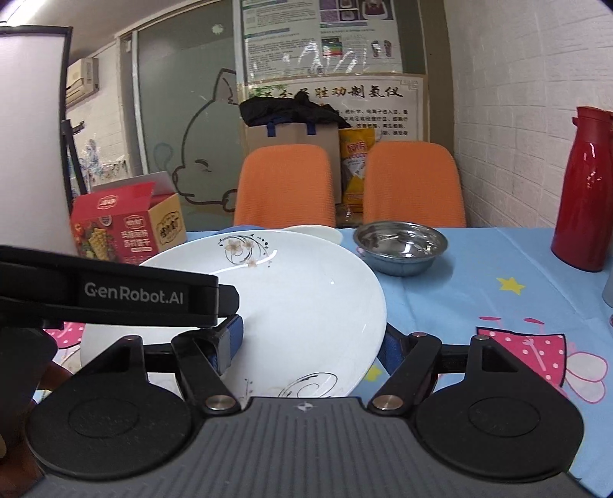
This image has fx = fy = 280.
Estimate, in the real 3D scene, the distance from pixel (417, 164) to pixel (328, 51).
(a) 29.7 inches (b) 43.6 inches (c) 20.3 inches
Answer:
(a)
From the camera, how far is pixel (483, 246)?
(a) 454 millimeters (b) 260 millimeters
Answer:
(a)
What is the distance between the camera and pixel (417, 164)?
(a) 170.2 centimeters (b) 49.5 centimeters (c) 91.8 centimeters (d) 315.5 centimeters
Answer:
(c)
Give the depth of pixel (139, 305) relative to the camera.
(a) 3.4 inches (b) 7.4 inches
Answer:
(a)
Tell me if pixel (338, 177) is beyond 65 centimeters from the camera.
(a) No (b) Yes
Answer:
(b)
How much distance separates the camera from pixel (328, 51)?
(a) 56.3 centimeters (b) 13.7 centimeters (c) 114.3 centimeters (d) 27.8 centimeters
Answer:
(c)
